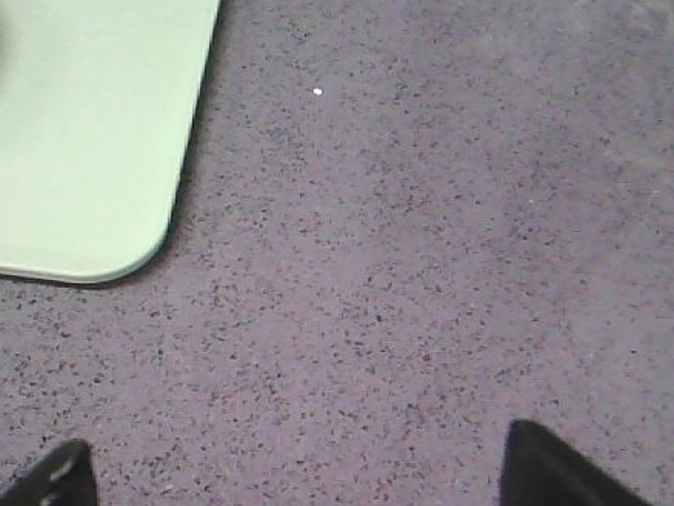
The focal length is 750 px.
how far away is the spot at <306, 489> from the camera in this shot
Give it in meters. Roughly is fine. approximately 0.28 m
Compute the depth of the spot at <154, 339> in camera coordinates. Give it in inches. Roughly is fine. approximately 12 in
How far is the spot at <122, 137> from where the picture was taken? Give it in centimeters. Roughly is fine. approximately 37 cm
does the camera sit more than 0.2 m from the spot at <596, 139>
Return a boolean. true
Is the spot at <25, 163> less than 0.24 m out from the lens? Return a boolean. false
